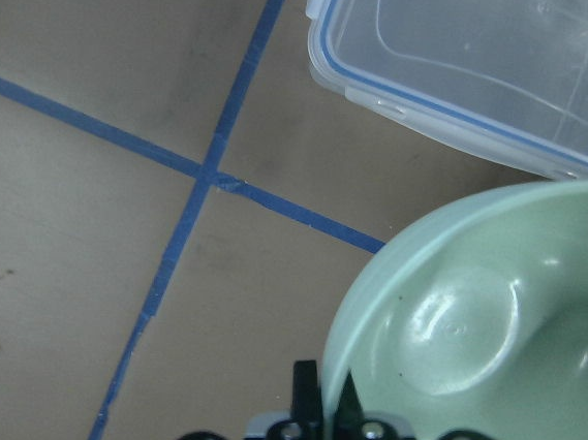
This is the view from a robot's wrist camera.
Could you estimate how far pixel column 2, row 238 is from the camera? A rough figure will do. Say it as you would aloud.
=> Thirty-one centimetres.
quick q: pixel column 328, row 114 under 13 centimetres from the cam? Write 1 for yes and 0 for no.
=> 0
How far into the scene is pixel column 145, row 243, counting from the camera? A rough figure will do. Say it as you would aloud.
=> Thirty-two centimetres.
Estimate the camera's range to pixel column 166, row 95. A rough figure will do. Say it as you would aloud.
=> Thirty-one centimetres.
